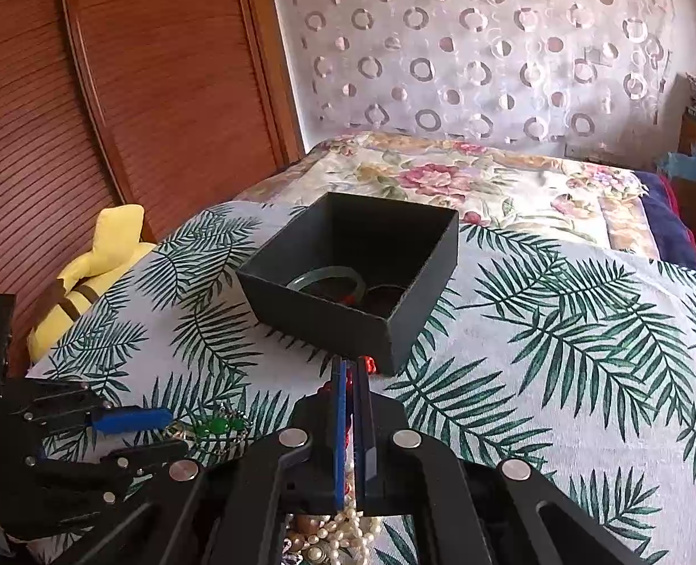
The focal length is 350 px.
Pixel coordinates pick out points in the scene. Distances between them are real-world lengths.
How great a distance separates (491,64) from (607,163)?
2.872 feet

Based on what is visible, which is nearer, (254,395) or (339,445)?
(339,445)

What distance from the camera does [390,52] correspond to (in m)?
1.714

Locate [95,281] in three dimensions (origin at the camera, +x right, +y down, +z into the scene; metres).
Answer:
(-0.506, -0.001, 0.567)

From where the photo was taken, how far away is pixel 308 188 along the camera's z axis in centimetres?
108.0

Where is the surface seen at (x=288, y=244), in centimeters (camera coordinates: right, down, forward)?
(-5.0, -3.2, 29.0)

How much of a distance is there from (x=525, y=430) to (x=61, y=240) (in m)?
0.999

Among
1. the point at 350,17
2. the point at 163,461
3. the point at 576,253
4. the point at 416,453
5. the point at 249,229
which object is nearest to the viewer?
the point at 416,453

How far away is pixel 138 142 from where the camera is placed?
0.800m

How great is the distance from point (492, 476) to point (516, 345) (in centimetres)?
17.7

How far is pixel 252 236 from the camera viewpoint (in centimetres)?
40.1

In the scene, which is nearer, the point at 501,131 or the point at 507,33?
the point at 507,33

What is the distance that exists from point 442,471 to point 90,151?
3.345 ft

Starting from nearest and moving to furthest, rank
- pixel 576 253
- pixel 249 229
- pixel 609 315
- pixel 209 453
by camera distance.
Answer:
1. pixel 209 453
2. pixel 609 315
3. pixel 576 253
4. pixel 249 229

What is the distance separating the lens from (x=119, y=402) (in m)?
0.235

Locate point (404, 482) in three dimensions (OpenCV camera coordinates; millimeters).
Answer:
(13, 45, 69)

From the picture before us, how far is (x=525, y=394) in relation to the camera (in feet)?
0.630

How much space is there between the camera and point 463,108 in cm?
177.0

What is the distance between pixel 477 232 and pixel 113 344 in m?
0.388

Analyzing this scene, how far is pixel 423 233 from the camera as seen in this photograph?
283mm

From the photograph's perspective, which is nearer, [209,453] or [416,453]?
[416,453]

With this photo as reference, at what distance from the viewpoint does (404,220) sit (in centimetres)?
29.0

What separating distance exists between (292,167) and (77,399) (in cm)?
125.1
